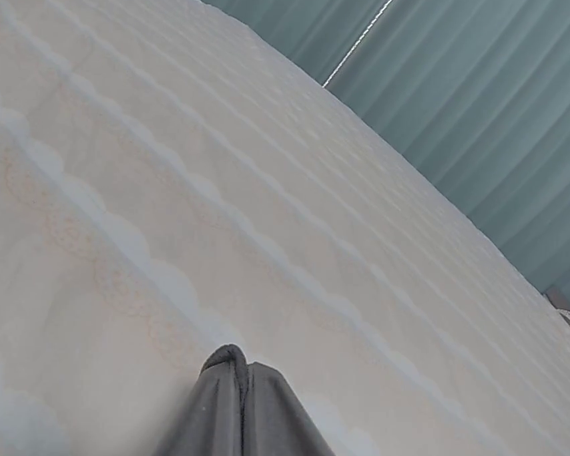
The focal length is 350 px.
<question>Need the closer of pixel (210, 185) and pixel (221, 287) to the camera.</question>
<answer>pixel (221, 287)</answer>
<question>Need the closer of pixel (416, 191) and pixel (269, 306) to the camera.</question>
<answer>pixel (269, 306)</answer>
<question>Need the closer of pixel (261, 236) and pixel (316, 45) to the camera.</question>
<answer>pixel (261, 236)</answer>
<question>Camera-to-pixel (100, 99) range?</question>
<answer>around 19.9 centimeters</answer>
